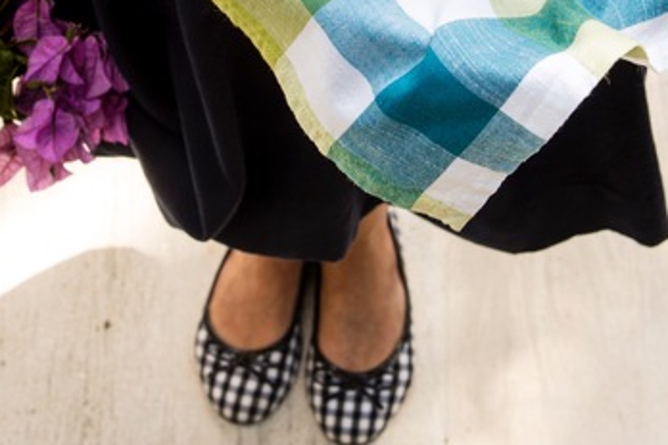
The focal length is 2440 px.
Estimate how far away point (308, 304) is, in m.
2.053
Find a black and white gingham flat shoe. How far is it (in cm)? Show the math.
Pixel: (363, 388)
Opposite edges: (336, 444), (394, 215)
Span in pixels = √((394 - 336)² + (444 - 215)²) = 236 px
Actual span ≈ 19.3 cm
Distance from the camera = focal length · actual span / span in pixels = 2440 · 19.3 / 236 = 199.5 cm
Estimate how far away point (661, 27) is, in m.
1.330
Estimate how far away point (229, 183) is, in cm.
170.6
